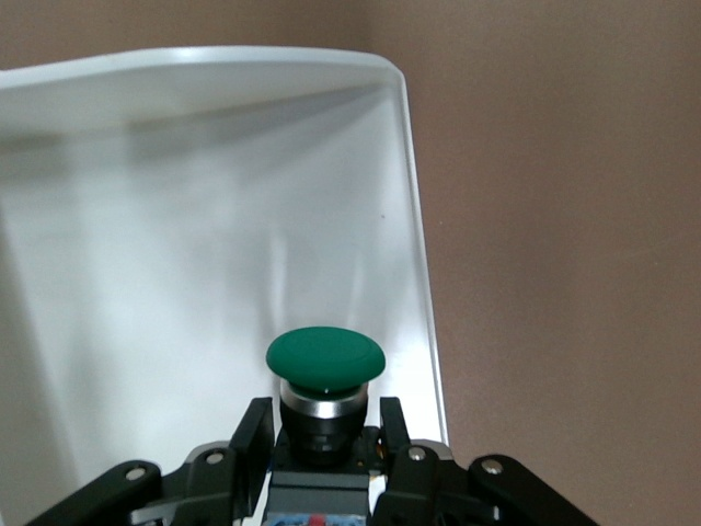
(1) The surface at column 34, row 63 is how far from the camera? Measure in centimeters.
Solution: 26.1 cm
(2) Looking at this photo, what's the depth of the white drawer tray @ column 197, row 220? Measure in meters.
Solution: 0.202 m
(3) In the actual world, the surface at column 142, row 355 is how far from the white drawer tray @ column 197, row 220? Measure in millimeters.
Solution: 74 mm
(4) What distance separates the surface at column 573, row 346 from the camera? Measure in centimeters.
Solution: 27.3 cm
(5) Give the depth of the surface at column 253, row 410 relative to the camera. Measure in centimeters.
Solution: 14.7 cm
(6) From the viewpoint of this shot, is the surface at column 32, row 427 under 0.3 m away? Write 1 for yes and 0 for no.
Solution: 1
